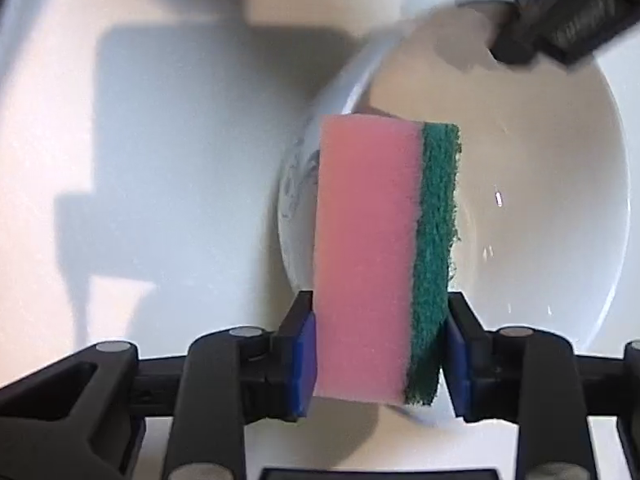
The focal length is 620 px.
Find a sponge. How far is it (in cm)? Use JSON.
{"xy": [385, 215], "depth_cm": 12.3}
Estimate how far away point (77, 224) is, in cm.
18.5
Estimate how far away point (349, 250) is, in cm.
12.3
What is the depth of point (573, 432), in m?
0.066
